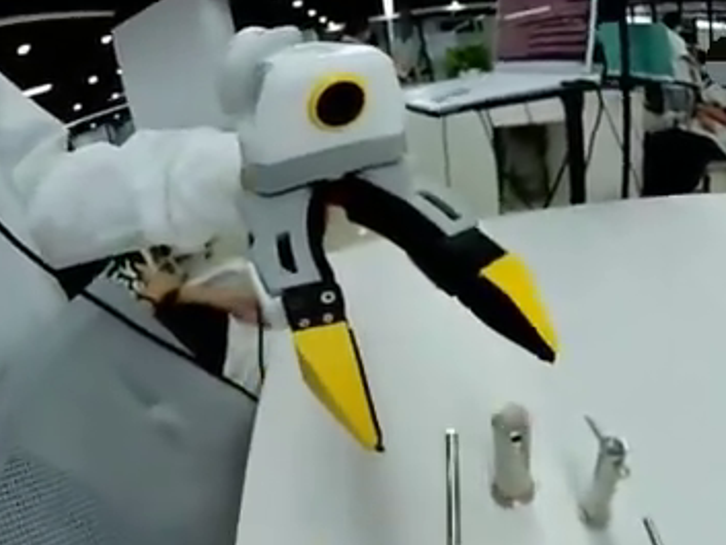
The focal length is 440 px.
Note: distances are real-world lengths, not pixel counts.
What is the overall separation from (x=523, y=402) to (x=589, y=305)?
13.5 cm

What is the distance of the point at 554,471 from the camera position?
0.712ft

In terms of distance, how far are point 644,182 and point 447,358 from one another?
2.154 m

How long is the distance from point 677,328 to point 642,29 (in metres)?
1.699

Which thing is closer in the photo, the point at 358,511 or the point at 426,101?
the point at 358,511

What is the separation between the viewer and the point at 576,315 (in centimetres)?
34.3

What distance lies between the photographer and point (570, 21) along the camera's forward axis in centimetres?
53.6

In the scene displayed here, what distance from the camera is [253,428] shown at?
1.051 ft

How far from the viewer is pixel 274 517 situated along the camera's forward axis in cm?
24.1

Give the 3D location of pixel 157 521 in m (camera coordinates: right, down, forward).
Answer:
(-0.139, 0.147, 0.226)

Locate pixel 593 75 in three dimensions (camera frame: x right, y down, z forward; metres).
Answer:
(0.306, -0.302, 0.523)

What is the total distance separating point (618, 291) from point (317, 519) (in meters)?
0.326

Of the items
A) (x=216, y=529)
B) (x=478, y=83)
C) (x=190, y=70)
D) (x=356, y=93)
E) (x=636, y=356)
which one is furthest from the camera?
(x=190, y=70)

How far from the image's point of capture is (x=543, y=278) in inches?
16.02

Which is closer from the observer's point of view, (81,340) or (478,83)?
(81,340)

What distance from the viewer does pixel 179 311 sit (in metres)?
0.899

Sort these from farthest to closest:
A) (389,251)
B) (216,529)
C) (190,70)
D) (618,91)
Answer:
(190,70) > (618,91) > (389,251) > (216,529)

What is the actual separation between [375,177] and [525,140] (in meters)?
2.362

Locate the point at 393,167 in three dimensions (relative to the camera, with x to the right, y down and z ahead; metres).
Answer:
(0.014, -0.054, 0.222)

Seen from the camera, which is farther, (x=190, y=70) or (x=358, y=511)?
(x=190, y=70)

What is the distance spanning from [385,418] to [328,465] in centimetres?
5.4

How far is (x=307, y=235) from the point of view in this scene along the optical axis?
0.622 ft

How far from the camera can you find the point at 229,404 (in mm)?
332
